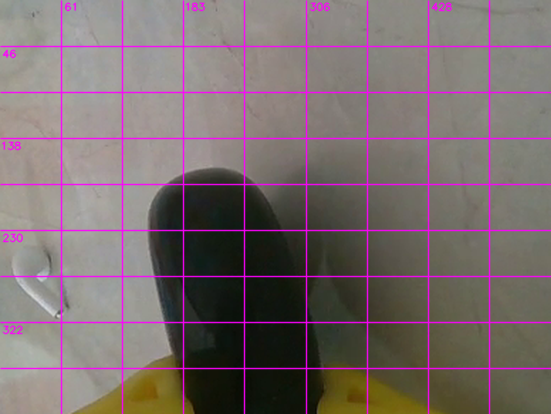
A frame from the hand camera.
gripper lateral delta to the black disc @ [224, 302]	5 mm to the left
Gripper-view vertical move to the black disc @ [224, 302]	Up
